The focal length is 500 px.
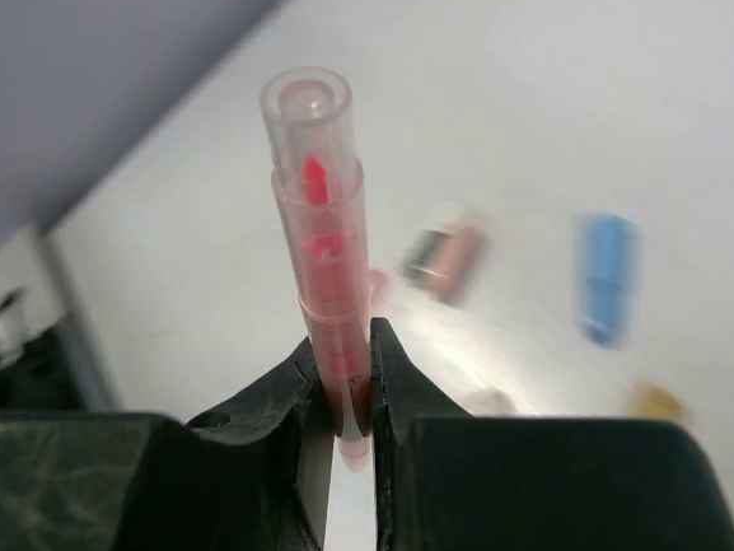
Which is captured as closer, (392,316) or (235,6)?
(392,316)

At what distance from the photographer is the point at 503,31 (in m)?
0.460

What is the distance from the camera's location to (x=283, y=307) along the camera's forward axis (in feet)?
1.396

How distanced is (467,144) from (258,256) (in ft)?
0.693

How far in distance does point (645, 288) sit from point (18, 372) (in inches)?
19.35

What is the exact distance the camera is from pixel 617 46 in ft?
1.312

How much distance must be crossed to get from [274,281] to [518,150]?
233 millimetres

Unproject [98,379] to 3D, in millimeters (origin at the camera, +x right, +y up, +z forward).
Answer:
(-255, -99, 476)

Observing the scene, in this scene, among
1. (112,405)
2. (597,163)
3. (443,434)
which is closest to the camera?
(443,434)

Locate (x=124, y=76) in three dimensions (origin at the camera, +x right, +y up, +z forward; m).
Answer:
(-0.302, 0.247, 0.615)

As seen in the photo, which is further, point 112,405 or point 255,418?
point 112,405

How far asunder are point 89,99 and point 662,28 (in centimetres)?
61.8

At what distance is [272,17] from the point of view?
642mm

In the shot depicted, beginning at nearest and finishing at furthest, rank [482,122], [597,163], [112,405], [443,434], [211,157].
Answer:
[443,434] → [597,163] → [482,122] → [112,405] → [211,157]

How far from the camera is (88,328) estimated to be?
0.520 m

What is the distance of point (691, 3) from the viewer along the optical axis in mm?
390

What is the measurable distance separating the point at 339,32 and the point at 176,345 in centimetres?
38.5

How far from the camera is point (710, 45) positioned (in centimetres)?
36.7

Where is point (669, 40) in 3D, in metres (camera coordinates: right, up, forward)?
(0.239, 0.186, 0.383)

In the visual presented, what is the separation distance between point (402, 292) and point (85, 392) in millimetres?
308

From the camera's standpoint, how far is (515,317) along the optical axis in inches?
13.36

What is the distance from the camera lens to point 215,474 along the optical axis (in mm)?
47

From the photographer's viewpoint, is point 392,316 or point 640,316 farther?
point 392,316
